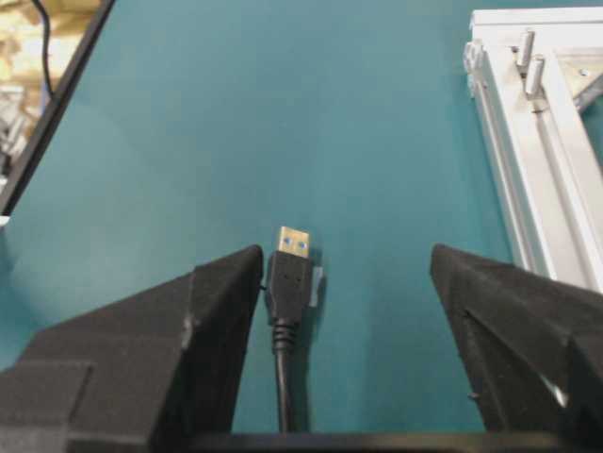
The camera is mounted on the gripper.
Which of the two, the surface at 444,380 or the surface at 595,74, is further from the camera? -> the surface at 595,74
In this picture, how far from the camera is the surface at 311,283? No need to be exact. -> approximately 22 cm
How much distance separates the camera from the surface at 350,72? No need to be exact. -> approximately 28 cm
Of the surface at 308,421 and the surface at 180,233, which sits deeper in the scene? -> the surface at 180,233
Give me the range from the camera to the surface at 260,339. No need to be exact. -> approximately 22 cm
